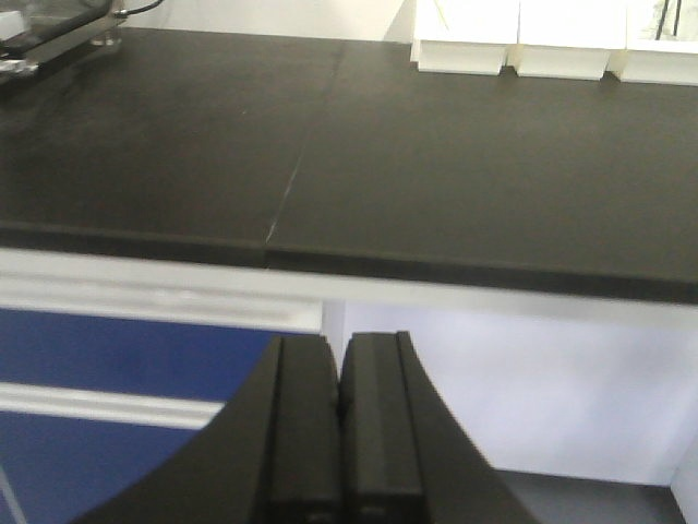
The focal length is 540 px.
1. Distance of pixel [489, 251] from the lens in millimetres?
437 millimeters
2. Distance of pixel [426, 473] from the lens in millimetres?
75 millimeters
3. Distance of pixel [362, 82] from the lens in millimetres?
797 millimeters
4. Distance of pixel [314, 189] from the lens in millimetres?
514 millimeters
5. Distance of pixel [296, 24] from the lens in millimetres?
1036 millimeters
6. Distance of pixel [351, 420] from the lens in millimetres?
92 millimeters
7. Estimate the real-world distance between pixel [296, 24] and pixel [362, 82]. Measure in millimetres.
320 millimeters
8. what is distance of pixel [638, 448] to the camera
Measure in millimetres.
1037 millimeters
